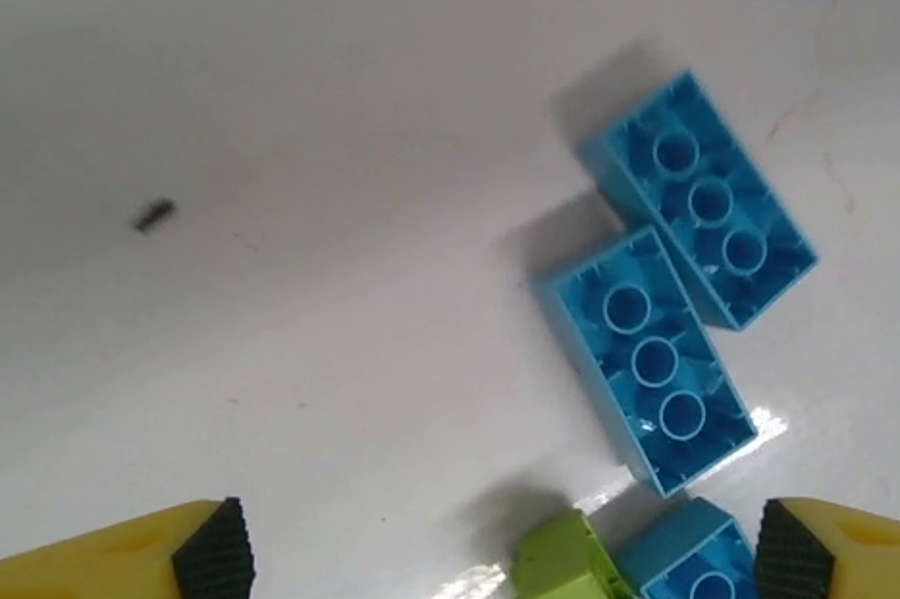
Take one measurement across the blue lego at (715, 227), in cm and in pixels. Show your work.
Real size ≈ 6.3 cm
Edges: (632, 112), (770, 303)
Apparent size = √((770 - 632)² + (303 - 112)²) = 236 px
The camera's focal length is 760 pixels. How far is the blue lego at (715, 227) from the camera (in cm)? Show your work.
Distance = focal length × real size / apparent size = 760 × 6.3 / 236 = 20.3 cm
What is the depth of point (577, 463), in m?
0.21
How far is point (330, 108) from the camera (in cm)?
20.0
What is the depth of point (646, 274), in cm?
19.7
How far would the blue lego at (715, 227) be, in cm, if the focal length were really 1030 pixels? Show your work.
Distance = focal length × real size / apparent size = 1030 × 6.3 / 236 = 27.5 cm
